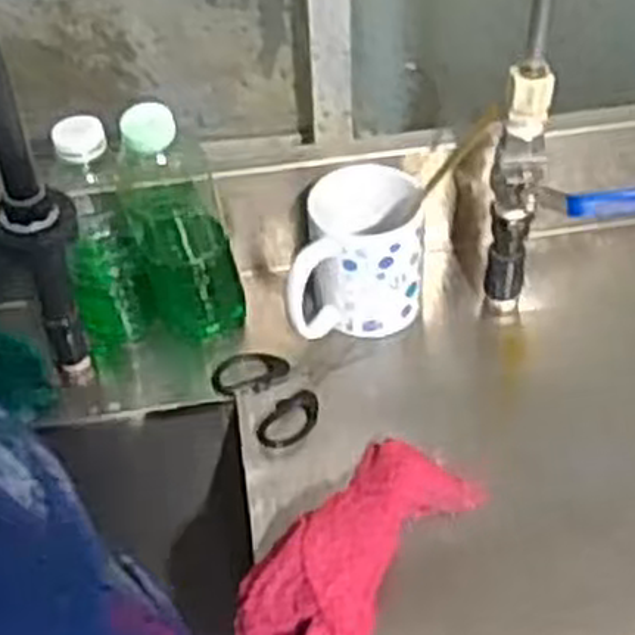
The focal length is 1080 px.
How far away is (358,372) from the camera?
2.525 feet

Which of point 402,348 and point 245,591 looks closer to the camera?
point 245,591

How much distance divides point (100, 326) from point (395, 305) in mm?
212

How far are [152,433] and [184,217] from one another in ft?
0.511

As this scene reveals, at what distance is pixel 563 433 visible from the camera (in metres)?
0.813

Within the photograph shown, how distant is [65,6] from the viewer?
2.629ft

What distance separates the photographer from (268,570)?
62.7 cm

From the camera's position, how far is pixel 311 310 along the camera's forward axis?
77.3 cm

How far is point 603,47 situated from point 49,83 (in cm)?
44.1

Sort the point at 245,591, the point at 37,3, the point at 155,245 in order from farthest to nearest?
1. the point at 37,3
2. the point at 155,245
3. the point at 245,591

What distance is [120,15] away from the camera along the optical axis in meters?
0.809

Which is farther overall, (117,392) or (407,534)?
(117,392)

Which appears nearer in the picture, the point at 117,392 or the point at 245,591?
the point at 245,591

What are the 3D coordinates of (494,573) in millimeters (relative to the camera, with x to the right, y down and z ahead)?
(108, 155, 664)

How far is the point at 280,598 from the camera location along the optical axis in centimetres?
61.9

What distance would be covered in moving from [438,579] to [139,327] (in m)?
0.285

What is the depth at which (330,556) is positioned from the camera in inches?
24.62

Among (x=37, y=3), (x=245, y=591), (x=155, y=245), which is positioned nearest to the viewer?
(x=245, y=591)

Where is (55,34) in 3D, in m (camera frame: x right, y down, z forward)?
(-0.199, -0.215, 0.817)

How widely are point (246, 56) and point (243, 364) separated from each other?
0.830ft

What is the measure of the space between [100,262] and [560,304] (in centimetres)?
34.7

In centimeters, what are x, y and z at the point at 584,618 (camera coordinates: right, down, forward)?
(15.9, 17.8, 64.9)

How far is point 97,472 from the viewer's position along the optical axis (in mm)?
746
